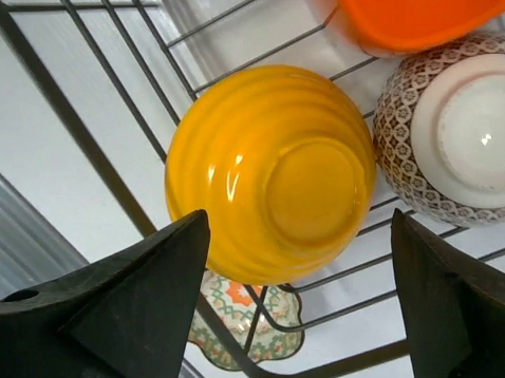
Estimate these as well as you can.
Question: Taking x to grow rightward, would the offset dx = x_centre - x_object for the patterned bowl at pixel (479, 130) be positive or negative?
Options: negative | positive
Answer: negative

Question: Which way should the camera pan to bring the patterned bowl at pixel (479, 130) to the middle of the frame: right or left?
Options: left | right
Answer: right

